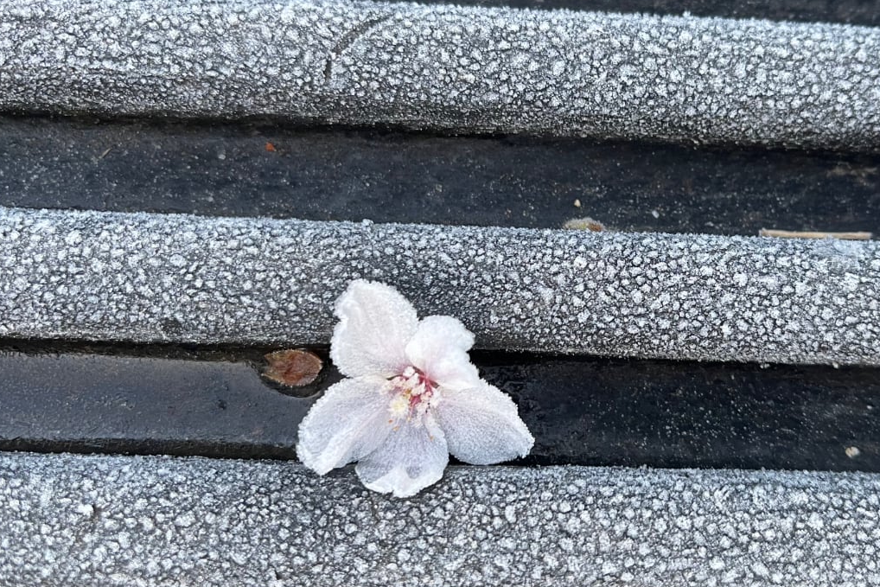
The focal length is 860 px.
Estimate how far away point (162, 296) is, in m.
0.122
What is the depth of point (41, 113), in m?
0.131
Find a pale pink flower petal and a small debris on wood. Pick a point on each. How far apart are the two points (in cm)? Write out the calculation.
Pale pink flower petal: at (483, 425), depth ≈ 11.6 cm
Small debris on wood: at (818, 233), depth ≈ 13.4 cm
Gap in the image plane ≈ 5.7 cm
Depth gap = 13.4 − 11.6 = 1.8 cm
Total distance = √(gap in the image plane² + depth gap²) = √(5.7² + 1.8²) = 6.0 cm
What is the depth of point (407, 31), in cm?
12.6
